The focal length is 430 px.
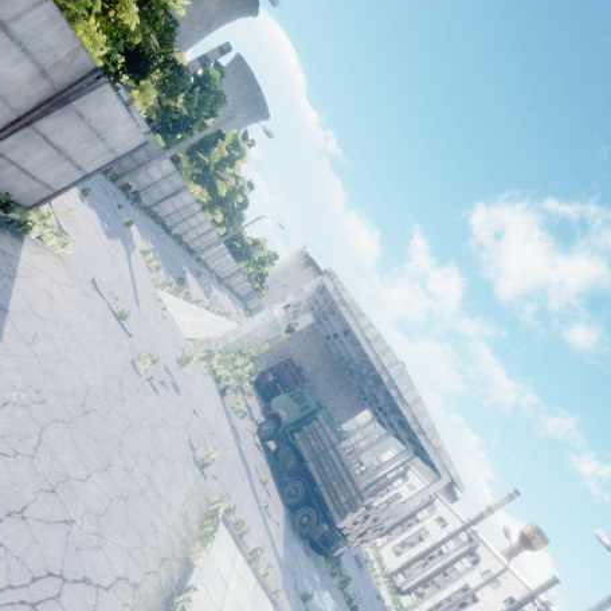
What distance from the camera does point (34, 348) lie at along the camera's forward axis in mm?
8162

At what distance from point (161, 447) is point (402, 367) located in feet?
50.4

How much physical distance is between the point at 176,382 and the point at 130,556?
8.60 meters

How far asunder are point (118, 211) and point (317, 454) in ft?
54.5

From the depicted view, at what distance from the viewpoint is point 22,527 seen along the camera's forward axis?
17.8 ft

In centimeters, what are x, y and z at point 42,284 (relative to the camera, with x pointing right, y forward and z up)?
(-609, 1009, 46)

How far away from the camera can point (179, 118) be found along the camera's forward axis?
101 ft

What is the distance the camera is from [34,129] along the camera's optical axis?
9.59 meters

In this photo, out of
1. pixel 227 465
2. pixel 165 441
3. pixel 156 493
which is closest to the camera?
pixel 156 493

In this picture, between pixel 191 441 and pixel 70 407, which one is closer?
pixel 70 407

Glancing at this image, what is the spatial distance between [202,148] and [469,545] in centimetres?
4795

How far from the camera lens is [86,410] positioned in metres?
8.57

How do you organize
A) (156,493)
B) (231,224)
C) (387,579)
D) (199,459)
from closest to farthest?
(156,493) < (199,459) < (387,579) < (231,224)

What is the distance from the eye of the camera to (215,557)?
9.95 meters

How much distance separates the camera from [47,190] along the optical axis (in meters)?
11.6

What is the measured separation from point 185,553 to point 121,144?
33.3 ft

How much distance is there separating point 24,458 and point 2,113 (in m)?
6.92

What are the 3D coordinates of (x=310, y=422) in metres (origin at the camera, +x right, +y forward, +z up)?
(0.29, 22.80, -6.35)

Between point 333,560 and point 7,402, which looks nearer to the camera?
point 7,402

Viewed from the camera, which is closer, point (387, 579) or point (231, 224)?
point (387, 579)

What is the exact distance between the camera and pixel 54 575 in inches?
213

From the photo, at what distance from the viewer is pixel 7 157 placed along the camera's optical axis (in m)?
9.88

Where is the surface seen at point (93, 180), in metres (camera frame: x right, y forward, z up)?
(-10.72, 22.33, 6.23)
